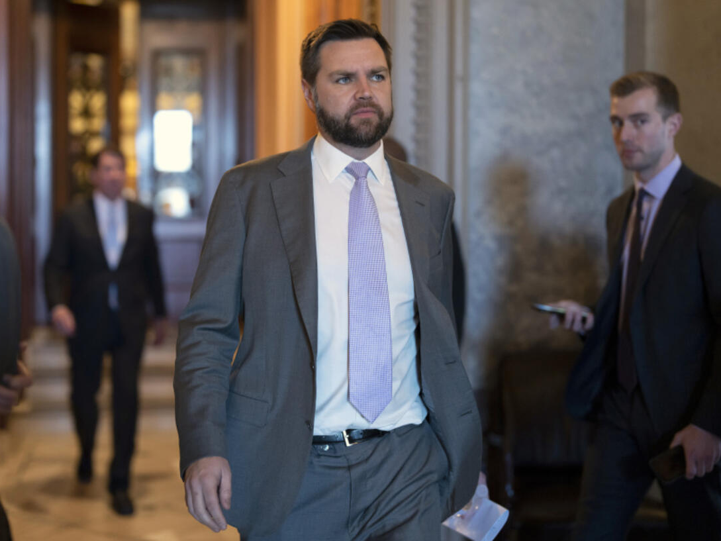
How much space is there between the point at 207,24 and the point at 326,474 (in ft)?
29.9

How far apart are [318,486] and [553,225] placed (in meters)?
2.56

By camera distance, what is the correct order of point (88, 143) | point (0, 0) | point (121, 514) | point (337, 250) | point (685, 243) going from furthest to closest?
point (88, 143) → point (0, 0) → point (121, 514) → point (685, 243) → point (337, 250)

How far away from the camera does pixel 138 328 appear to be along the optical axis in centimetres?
525

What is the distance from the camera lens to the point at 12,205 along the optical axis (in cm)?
708

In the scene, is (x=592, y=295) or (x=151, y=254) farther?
(x=151, y=254)

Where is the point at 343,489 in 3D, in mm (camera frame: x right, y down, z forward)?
(-37, 467, 1927)

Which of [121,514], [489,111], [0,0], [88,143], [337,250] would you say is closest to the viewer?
[337,250]

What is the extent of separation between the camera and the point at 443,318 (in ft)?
6.75

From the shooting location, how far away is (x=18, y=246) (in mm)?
7017

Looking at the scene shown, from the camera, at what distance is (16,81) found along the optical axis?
7.14 m

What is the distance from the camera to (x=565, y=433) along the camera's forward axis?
387 centimetres

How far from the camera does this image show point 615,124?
2.97m

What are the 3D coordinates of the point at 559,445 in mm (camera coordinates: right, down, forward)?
(846, 748, 3869)

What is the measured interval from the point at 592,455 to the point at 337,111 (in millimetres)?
1517

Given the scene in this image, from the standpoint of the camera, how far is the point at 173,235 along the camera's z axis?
10208mm

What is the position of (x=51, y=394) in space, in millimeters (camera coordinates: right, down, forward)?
(-2636, 1056, 7686)

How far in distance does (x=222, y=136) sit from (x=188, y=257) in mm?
1433

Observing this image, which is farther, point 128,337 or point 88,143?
point 88,143

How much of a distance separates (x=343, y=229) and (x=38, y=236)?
338 inches

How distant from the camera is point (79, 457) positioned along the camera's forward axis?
587 centimetres

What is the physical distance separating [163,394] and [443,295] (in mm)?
6242
